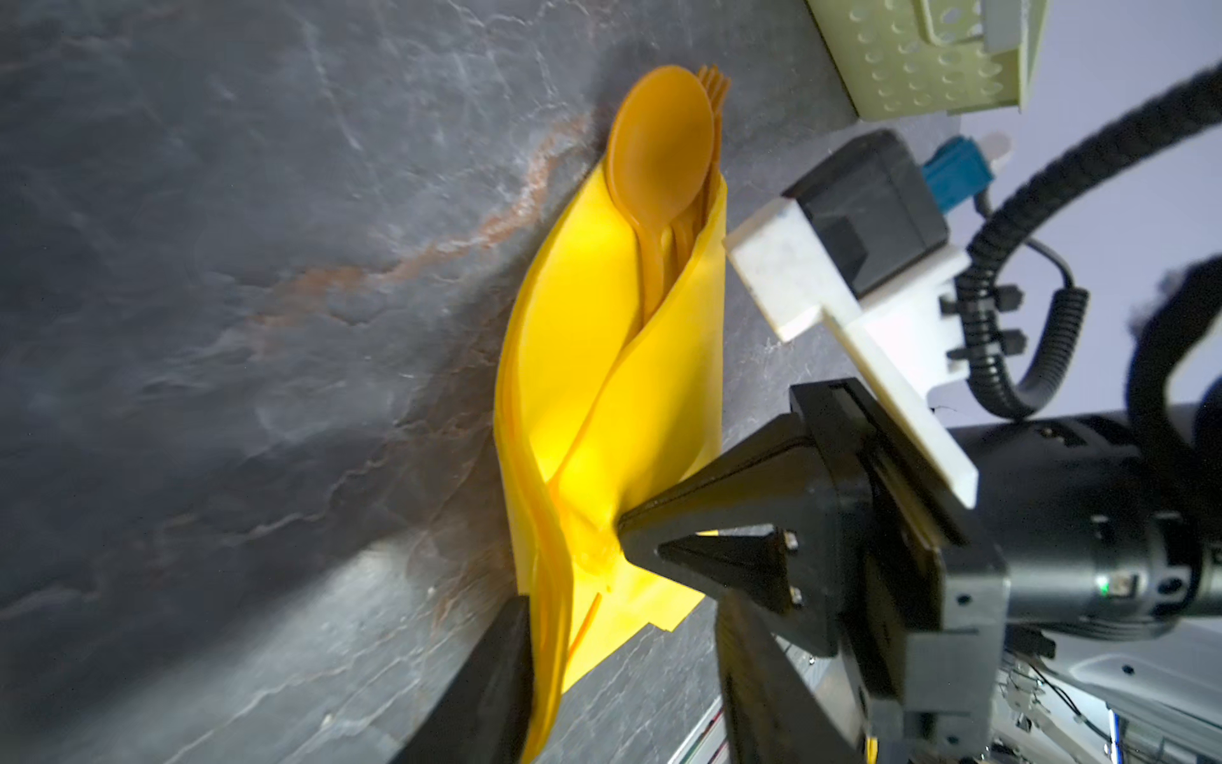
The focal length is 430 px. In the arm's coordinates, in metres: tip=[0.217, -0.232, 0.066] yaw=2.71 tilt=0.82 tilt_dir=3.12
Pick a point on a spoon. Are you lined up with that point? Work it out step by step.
Spoon: at (659, 149)
Spot straight below the gripper: (488, 531)
Error right in the picture ≈ 0.062 m
Error up in the picture ≈ 0.112 m
Picture right, in the arm's axes = (cos(yaw), sin(yaw)) = (cos(2.71), sin(2.71)) = (-0.908, 0.418)
Picture up, in the arm's axes = (-sin(yaw), cos(yaw)) = (-0.418, -0.908)
Move = error right · picture right + error up · picture up = 0.062 · (-0.908, 0.418) + 0.112 · (-0.418, -0.908) = (-0.103, -0.076) m
Goal = tip + move = (0.217, -0.232) + (-0.103, -0.076) = (0.114, -0.308) m
Distance to move = √((-0.103)² + (-0.076)²) = 0.128 m
Lined up (within 0.02 m)? 0.128 ≥ 0.02, so no
